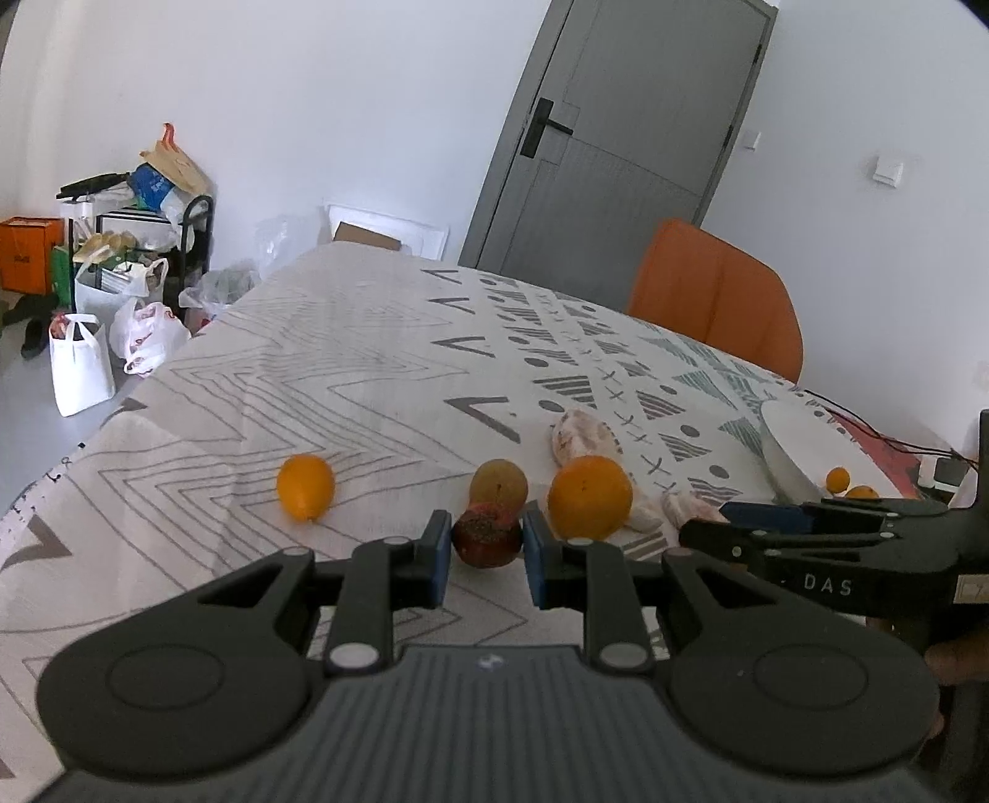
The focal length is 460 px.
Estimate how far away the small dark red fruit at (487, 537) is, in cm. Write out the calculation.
Physical span ≈ 2.0 cm
Edges: (487, 503), (487, 567)
Span in the image = 567 − 503 = 64 px
Distance = focal length × physical span / span in the image = 460 × 2.0 / 64 = 14.4 cm
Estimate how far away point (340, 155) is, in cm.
140.2
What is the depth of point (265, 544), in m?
0.146
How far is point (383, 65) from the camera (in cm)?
122.9
